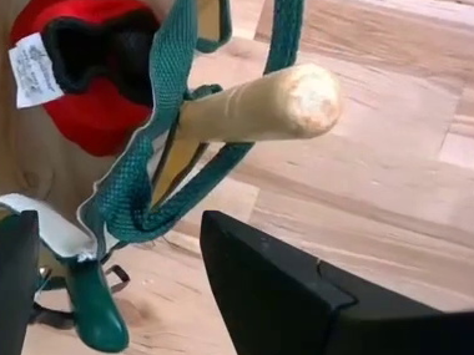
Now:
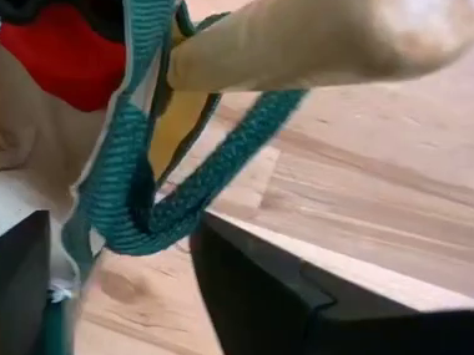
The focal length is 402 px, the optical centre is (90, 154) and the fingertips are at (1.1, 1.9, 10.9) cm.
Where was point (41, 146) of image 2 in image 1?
[57, 186]
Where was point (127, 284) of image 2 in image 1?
[133, 309]
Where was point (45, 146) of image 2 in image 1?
[60, 186]
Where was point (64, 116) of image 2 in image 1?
[77, 162]
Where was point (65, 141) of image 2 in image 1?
[77, 181]
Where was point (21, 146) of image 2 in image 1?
[40, 186]
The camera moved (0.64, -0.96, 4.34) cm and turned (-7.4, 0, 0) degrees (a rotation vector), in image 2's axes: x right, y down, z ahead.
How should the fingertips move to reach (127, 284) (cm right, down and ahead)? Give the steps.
Match in image 1: (133, 309)
Lens distortion: small
Without the rotation = (133, 309) rotated by (7.4, 0, 0) degrees = (131, 252)
Disparity in y = 252 - 284 = -32 px
Pixels from centre = 252 - 154 = 98 px
Depth = (focal length × move down - pixels from centre × move ahead) / disparity = (402 × (-0.96) - 98 × 4.34) / (-32) = (-385.92 - 425.32) / (-32) = -811.24 / (-32) = 25.4 cm
Right of the camera = (x - centre x) × depth / focal length = (127 - 90) × 25.4 / 402 = 2.3 cm
Down from the camera = (y - centre y) × depth / focal length = (284 - 154) × 25.4 / 402 = 8.2 cm
From the fingertips = (right, down, depth) - fingertips = (2.3, 8.2, 25.4) - (1.1, 1.9, 10.9) = (1.2, 6.3, 14.5) cm
Between the fingers? no
